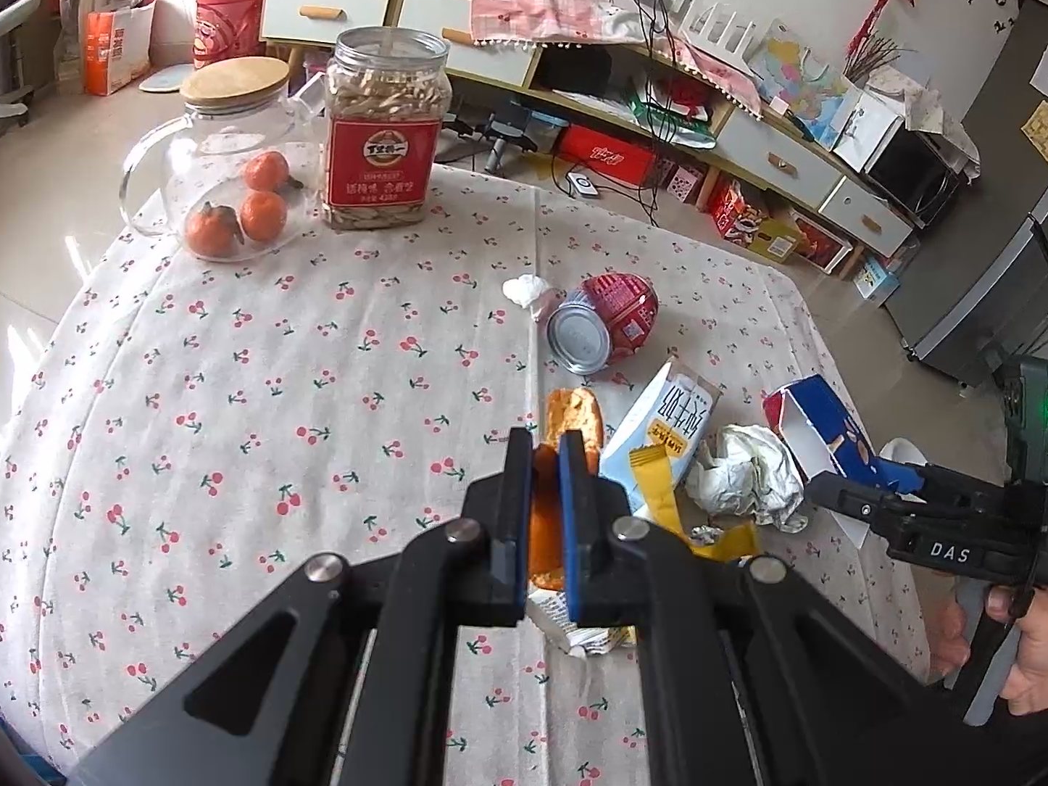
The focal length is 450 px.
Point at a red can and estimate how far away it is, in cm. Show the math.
Location: (605, 318)
Edges: (577, 287), (631, 355)
Apparent span = √((631 - 577)² + (355 - 287)²) = 87 px
Actual span ≈ 6.2 cm
Depth = focal length · actual span / apparent span = 450 · 6.2 / 87 = 32.1 cm
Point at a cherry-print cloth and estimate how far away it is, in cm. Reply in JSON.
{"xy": [210, 426], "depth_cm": 19.5}
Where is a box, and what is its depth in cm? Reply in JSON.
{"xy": [625, 161], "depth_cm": 123.4}
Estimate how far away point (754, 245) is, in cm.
129.3
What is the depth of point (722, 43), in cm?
107.2
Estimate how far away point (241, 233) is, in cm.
27.0
